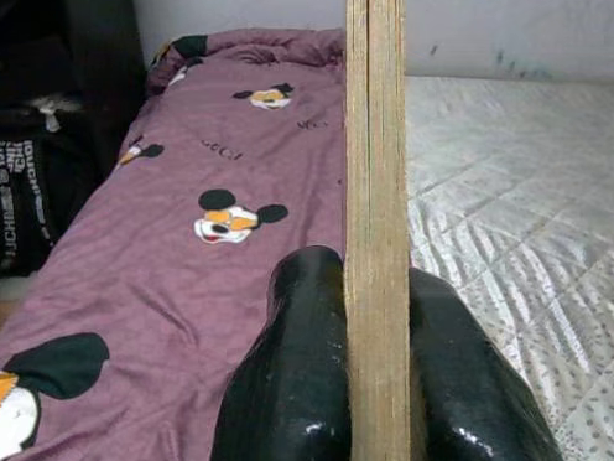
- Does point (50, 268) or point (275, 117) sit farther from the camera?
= point (275, 117)
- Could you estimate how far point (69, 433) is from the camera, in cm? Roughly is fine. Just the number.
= 43
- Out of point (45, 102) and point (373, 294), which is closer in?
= point (373, 294)
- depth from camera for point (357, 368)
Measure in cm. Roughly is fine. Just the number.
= 7
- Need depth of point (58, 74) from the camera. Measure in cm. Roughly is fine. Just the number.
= 104
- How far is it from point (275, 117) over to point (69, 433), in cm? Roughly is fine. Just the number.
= 72
